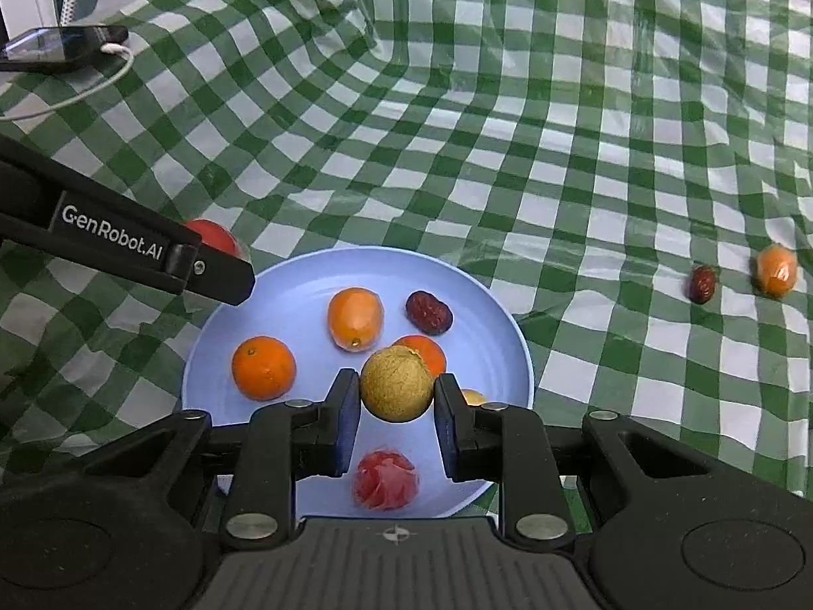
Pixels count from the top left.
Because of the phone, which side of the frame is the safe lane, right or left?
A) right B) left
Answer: A
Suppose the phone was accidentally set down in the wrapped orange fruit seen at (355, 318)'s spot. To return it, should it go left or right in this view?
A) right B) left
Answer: B
